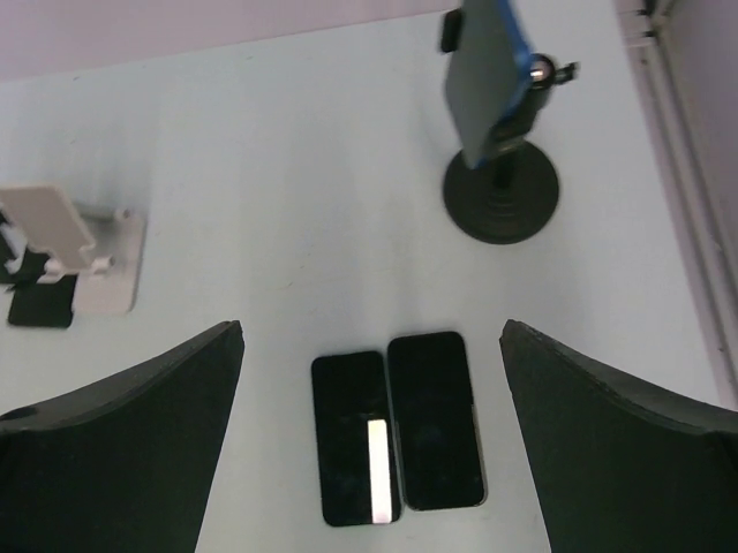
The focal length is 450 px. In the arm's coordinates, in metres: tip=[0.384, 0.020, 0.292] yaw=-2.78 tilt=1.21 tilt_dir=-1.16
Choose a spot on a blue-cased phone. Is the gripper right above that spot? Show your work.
Blue-cased phone: at (484, 69)
Where the gripper would land: (414, 391)
Gap right in the image: about 0.056 m
Gap up in the image: about 0.160 m
Image right, in the arm's axes = (cos(yaw), sin(yaw)) = (cos(-2.78), sin(-2.78)) = (-0.935, -0.354)
Image up, in the arm's axes = (-sin(yaw), cos(yaw)) = (0.354, -0.935)
Move = gap right * image right + gap up * image up = 0.056 * (-0.935, -0.354) + 0.160 * (0.354, -0.935) = (0.004, -0.169) m
Target = tip + move = (0.384, 0.020) + (0.004, -0.169) = (0.388, -0.149) m
Length of the move = sqrt(0.004^2 + (-0.169)^2) = 0.169 m
Lined up (within 0.02 m)? 0.169 >= 0.02, so no
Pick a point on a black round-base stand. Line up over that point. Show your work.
Black round-base stand: at (502, 186)
Where the gripper would land: (414, 391)
Gap right in the image: about 0.089 m
Gap up in the image: about 0.184 m
Image right, in the arm's axes = (cos(yaw), sin(yaw)) = (cos(-2.78), sin(-2.78)) = (-0.935, -0.354)
Image up, in the arm's axes = (-sin(yaw), cos(yaw)) = (0.354, -0.935)
Move = gap right * image right + gap up * image up = 0.089 * (-0.935, -0.354) + 0.184 * (0.354, -0.935) = (-0.018, -0.204) m
Target = tip + move = (0.384, 0.020) + (-0.018, -0.204) = (0.366, -0.184) m
Length of the move = sqrt((-0.018)^2 + (-0.204)^2) = 0.205 m
Lined up before the move (within 0.02 m)? 0.205 >= 0.02, so no
